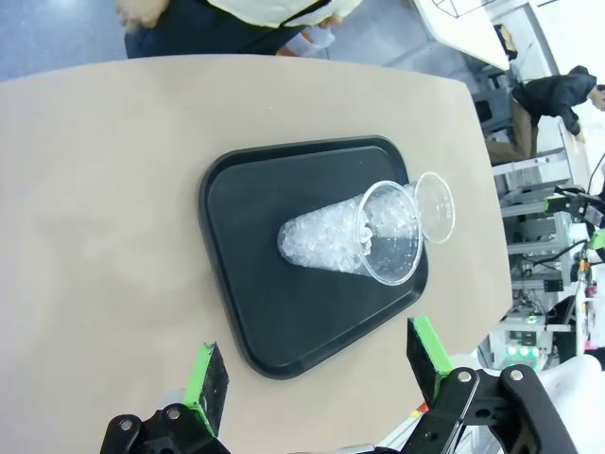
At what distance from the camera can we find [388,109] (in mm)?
556

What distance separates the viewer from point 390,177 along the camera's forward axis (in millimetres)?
539

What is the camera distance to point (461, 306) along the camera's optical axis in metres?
0.668

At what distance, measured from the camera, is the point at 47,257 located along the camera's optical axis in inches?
10.23

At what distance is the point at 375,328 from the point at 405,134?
345 millimetres

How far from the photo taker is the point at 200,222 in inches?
13.99

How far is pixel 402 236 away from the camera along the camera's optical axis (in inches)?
12.84

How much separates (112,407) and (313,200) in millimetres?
347

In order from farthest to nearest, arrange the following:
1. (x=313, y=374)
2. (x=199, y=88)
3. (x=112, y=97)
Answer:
(x=313, y=374)
(x=199, y=88)
(x=112, y=97)

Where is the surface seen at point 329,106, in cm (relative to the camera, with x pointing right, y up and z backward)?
(2.8, 20.5, -47.2)

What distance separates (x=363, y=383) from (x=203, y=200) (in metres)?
0.349

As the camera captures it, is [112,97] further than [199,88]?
No

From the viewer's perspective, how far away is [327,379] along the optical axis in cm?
44.6

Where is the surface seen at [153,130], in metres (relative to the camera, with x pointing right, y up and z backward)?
(-0.169, 0.125, -0.327)

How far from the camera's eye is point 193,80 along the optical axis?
35.1 centimetres

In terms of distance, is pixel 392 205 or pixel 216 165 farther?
pixel 216 165

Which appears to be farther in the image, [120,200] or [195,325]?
[195,325]

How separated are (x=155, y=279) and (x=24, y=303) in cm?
14.4

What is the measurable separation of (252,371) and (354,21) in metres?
2.193

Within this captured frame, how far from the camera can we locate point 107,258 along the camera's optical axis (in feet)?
0.973

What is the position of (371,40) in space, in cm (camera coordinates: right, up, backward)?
(39.5, 134.7, -193.4)

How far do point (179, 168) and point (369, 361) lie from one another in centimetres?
37.9

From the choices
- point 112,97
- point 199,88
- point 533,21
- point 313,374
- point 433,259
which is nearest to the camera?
point 112,97
